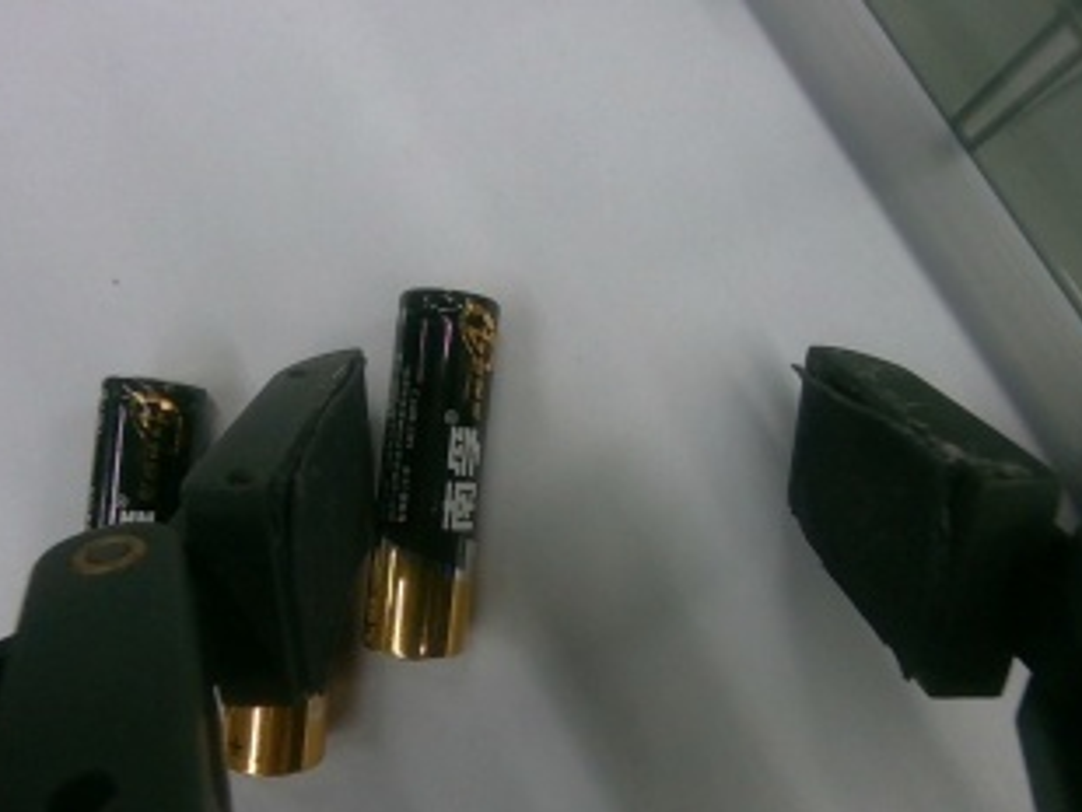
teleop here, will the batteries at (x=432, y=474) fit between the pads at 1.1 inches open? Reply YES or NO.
YES
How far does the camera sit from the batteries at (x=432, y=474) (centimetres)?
The camera is 10.0 centimetres from the batteries at (x=432, y=474).
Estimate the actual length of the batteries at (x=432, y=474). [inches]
close to 1.9 inches
